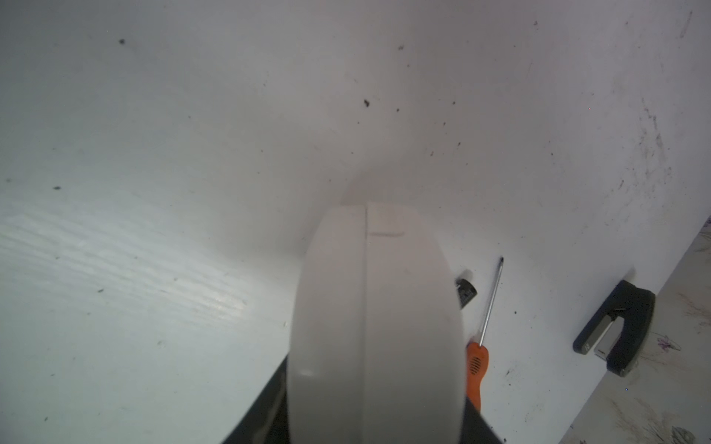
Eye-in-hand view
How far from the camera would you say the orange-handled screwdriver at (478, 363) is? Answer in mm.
208 mm
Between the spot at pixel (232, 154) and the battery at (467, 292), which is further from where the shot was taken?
the battery at (467, 292)
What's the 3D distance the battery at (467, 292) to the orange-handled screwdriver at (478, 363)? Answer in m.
0.074 m
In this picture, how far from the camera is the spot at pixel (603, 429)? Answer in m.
0.437 m
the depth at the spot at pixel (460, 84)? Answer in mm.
141 mm
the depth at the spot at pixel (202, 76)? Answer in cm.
9.4 cm
